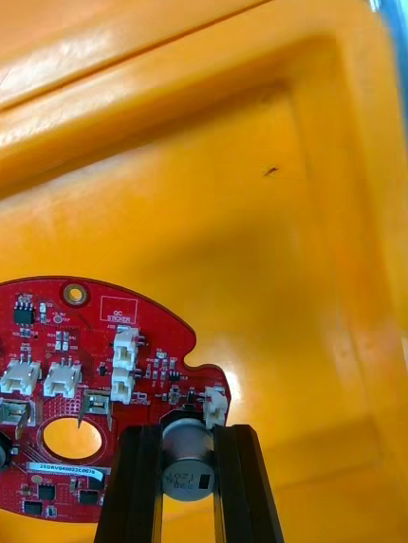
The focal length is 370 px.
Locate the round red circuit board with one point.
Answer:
[76,392]

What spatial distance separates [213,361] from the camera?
0.244 meters

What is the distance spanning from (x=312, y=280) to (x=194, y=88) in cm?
13.6

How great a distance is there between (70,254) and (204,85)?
0.126 metres

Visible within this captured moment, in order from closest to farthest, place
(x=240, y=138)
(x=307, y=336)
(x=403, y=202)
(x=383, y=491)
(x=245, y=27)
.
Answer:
(x=245, y=27), (x=403, y=202), (x=240, y=138), (x=307, y=336), (x=383, y=491)

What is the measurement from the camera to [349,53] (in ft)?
0.419

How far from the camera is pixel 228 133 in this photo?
196 millimetres

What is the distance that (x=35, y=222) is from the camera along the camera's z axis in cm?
20.7

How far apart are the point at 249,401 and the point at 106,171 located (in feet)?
0.570

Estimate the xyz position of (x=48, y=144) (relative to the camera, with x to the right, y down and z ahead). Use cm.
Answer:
(-5.9, -4.9, 13.9)

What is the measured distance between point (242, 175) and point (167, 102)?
74mm

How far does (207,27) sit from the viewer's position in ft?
0.405

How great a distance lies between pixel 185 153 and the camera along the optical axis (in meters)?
0.198

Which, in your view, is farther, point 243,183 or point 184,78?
point 243,183

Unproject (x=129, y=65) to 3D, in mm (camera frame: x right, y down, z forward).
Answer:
(-26, -72, 127)

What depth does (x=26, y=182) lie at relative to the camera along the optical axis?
0.656ft

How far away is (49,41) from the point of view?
0.123 metres

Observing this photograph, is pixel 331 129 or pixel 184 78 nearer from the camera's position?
pixel 184 78
